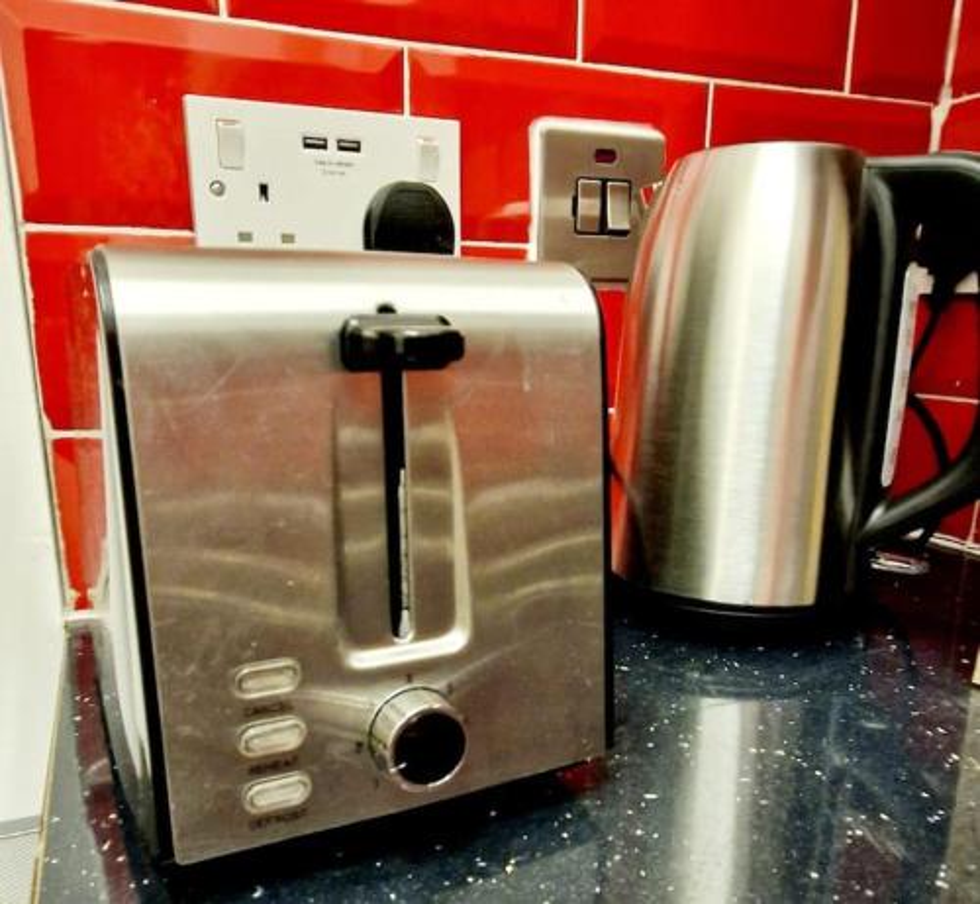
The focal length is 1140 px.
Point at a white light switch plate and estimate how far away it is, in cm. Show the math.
Pixel: (304, 177)
Opposite edges: (191, 177), (457, 161)
Size in pixels = √((457 - 191)² + (177 - 161)²) = 266 px
Physical size ≈ 14.3 cm
Depth = focal length × physical size / size in pixels = 1140 × 14.3 / 266 = 61.3 cm
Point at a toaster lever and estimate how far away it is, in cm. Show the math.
Pixel: (400, 342)
Opposite edges: (342, 344), (465, 342)
Size in pixels = √((465 - 342)² + (344 - 342)²) = 123 px
Physical size ≈ 4.0 cm
Depth = focal length × physical size / size in pixels = 1140 × 4.0 / 123 = 37.1 cm
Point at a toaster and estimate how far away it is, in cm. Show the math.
Pixel: (345, 536)
Opposite edges: (293, 836), (387, 259)
Size in pixels = √((387 - 293)² + (836 - 259)²) = 585 px
Physical size ≈ 19.2 cm
Depth = focal length × physical size / size in pixels = 1140 × 19.2 / 585 = 37.4 cm
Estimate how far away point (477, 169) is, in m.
0.666
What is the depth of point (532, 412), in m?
0.404
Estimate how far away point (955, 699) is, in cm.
51.5
